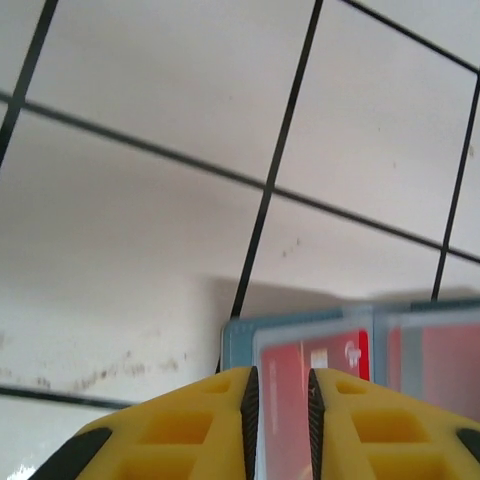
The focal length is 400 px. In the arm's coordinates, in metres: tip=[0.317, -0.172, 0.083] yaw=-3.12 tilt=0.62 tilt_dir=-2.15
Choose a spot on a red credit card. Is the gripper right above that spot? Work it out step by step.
Red credit card: pixel (285, 364)
Where the gripper would land: (221, 337)
Error right in the image ≈ 0.025 m
Error up in the image ≈ -0.012 m
Image right, in the arm's axes = (cos(yaw), sin(yaw)) = (cos(-3.12), sin(-3.12)) = (-1.000, -0.022)
Image up, in the arm's axes = (-sin(yaw), cos(yaw)) = (0.022, -1.000)
Move = error right * image right + error up * image up = 0.025 * (-1.000, -0.022) + (-0.012) * (0.022, -1.000) = (-0.025, 0.011) m
Target = tip + move = (0.317, -0.172) + (-0.025, 0.011) = (0.292, -0.161) m
Length of the move = sqrt((-0.025)^2 + 0.011^2) = 0.027 m
Lined up (within 0.02 m)? 0.027 >= 0.02, so no
